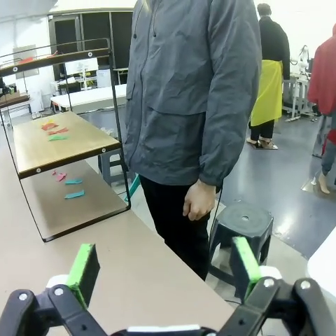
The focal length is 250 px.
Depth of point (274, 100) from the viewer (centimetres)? Approximately 252.2 centimetres.
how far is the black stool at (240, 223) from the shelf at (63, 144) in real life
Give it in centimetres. They're about 98.7 centimetres apart.
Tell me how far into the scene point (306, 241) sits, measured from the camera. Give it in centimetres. Depth: 156.1 centimetres.
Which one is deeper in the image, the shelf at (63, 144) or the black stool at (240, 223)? The black stool is further away.
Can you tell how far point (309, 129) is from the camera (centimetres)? Estimated at 371.3 centimetres.
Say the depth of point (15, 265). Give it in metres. 0.397 metres from the camera.
